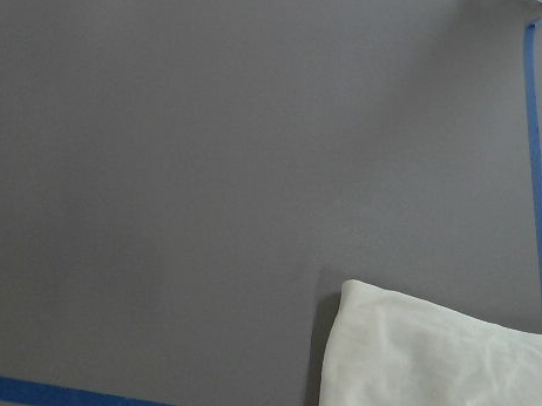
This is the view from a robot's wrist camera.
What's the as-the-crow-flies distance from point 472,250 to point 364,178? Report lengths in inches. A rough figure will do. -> 3 in or so.
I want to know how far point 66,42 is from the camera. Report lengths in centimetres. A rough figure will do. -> Point 66,42 sits about 32 cm away.
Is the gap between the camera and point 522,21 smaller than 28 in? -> yes
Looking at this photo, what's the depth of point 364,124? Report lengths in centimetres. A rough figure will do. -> It's about 36 cm away.
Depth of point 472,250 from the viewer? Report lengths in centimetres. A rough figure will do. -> Roughly 35 cm.
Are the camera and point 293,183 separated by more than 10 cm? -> yes
